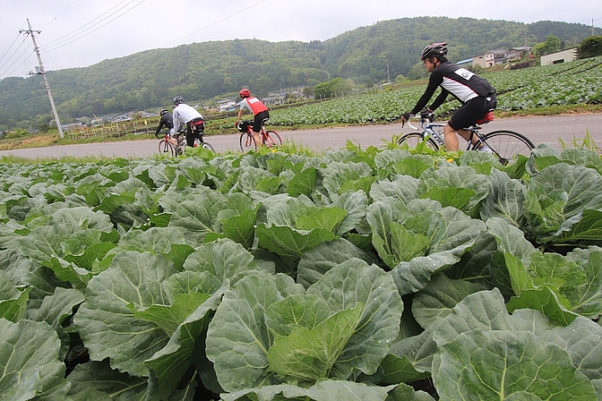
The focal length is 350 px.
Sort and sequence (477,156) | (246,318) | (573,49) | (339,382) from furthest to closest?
1. (573,49)
2. (477,156)
3. (246,318)
4. (339,382)

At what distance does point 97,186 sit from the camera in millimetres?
2561

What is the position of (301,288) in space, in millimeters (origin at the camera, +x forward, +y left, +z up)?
(910, -1, -227)

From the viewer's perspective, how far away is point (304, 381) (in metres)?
0.74

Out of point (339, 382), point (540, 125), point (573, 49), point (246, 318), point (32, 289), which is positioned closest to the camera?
point (339, 382)

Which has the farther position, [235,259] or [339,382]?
[235,259]

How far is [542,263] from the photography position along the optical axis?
3.04ft

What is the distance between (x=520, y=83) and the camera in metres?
23.9

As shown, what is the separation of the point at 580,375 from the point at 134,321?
95 cm

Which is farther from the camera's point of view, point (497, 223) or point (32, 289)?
point (32, 289)

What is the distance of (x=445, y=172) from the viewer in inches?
62.5

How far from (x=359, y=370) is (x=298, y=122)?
22.3 meters

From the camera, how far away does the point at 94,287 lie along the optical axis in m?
0.92

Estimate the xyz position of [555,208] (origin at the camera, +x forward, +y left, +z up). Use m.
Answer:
(1.20, -0.86, -0.03)

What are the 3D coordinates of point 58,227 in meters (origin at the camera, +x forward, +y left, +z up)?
(1.45, 1.00, -0.11)

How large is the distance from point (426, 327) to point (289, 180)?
52.8 inches

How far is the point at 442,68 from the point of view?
16.3 feet

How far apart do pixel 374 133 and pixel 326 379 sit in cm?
1375

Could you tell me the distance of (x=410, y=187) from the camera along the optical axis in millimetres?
1490

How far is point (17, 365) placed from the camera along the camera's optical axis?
2.67 feet

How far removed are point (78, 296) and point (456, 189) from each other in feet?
4.24

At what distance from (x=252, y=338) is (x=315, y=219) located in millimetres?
457
